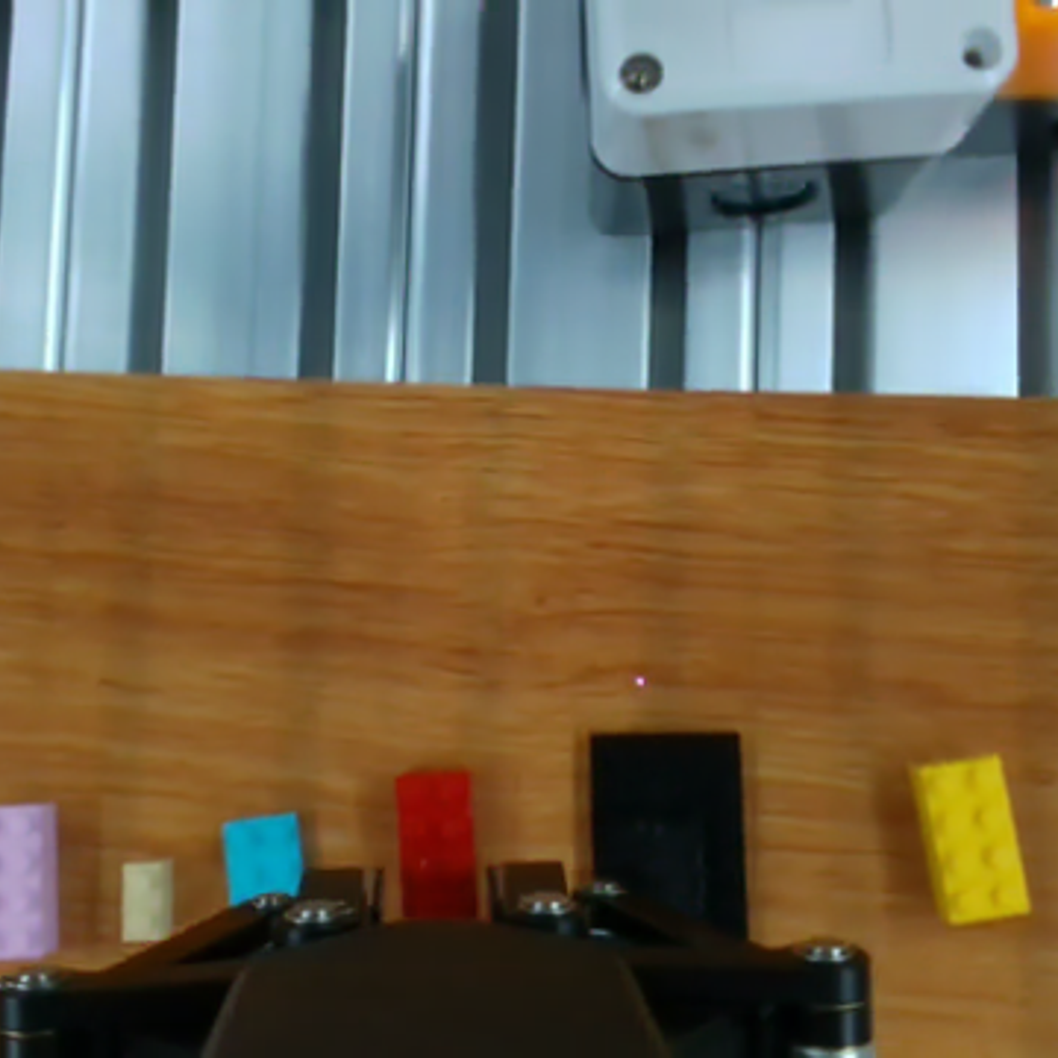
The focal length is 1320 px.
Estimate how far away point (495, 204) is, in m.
0.305
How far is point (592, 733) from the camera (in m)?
0.290
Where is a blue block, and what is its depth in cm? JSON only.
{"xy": [263, 839], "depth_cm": 28.9}
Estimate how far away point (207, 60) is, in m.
0.313
